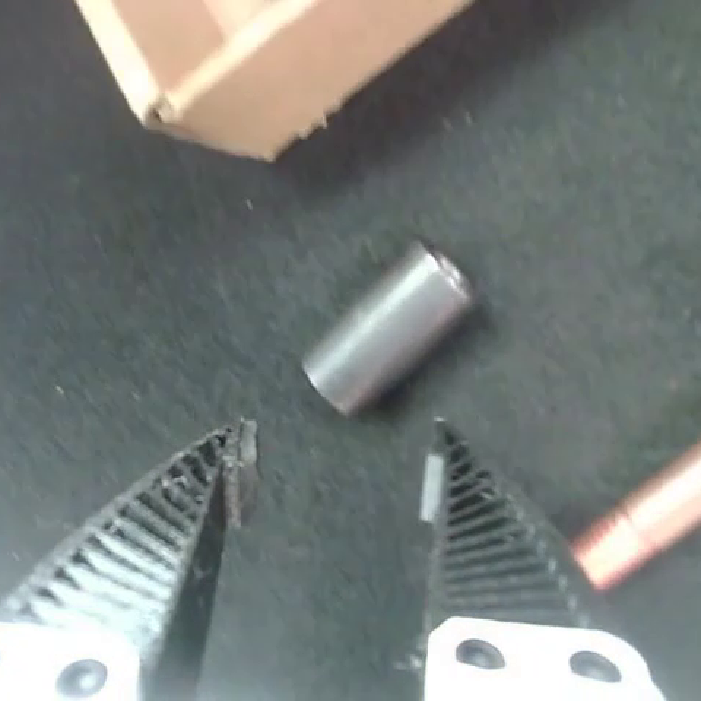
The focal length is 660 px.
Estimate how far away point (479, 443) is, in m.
0.147
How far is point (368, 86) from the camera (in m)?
0.152
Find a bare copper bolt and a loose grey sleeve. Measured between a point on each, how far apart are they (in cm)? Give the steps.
Bare copper bolt: at (669, 504), depth: about 12.5 cm
Loose grey sleeve: at (387, 348), depth: about 14.1 cm
Difference in the image plane: about 5.8 cm
Depth difference = 14.1 - 12.5 = 1.6 cm
Straight-line distance = sqrt(difference in the image plane^2 + depth difference^2) = sqrt(5.8^2 + 1.6^2) = 6.0 cm
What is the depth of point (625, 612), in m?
0.135
